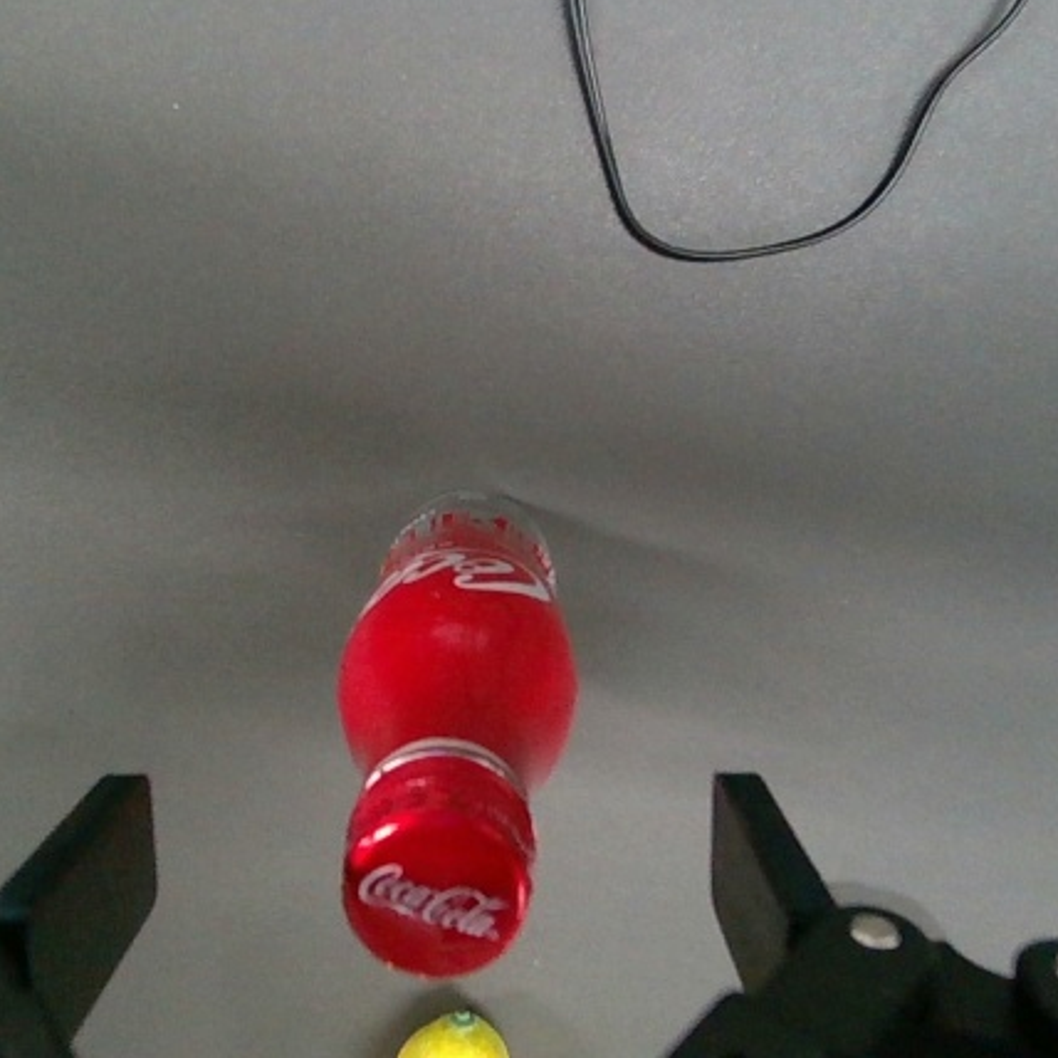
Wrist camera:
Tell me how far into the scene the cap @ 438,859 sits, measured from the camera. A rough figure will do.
In camera coordinates, the cap @ 438,859 has a depth of 0.13 m.

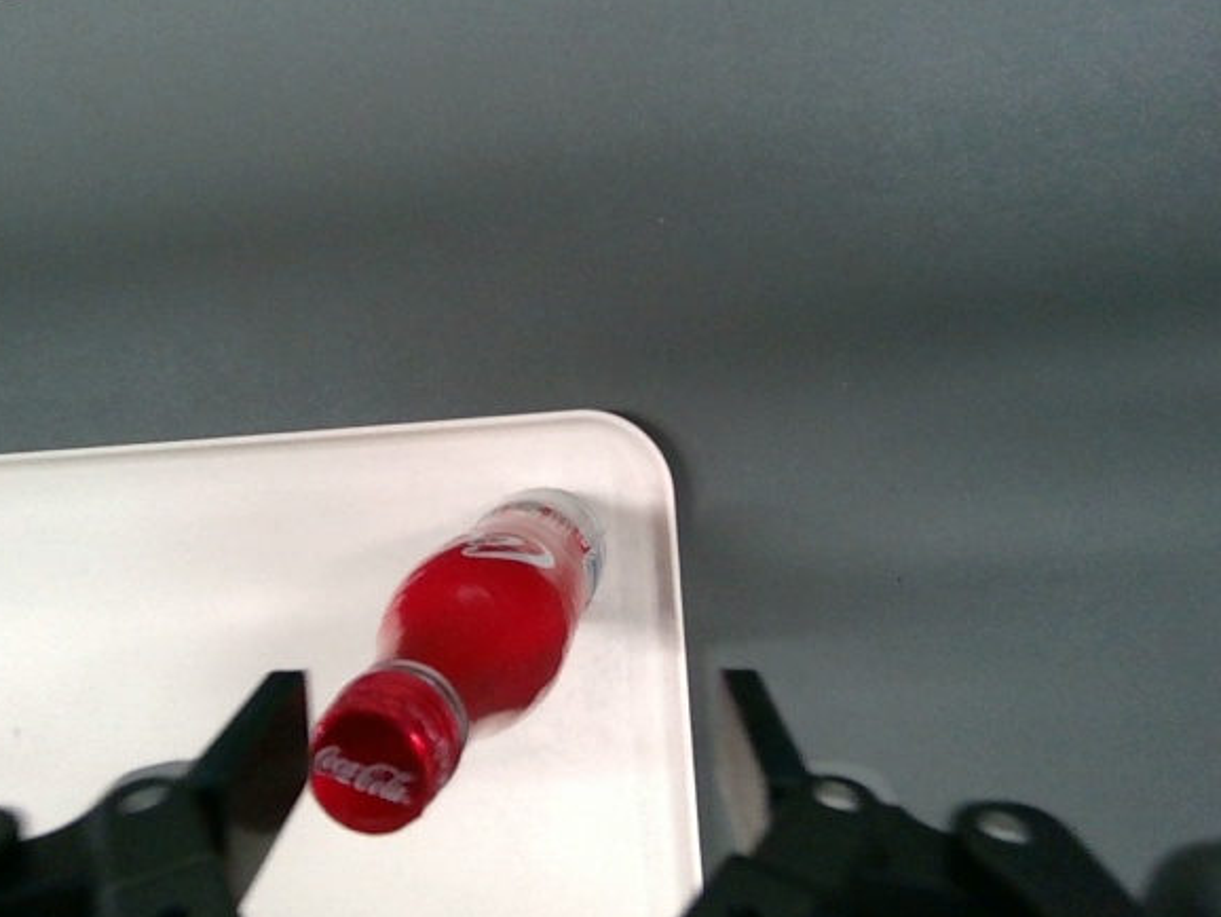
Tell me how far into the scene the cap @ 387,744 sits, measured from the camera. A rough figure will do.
In camera coordinates, the cap @ 387,744 has a depth of 0.15 m.

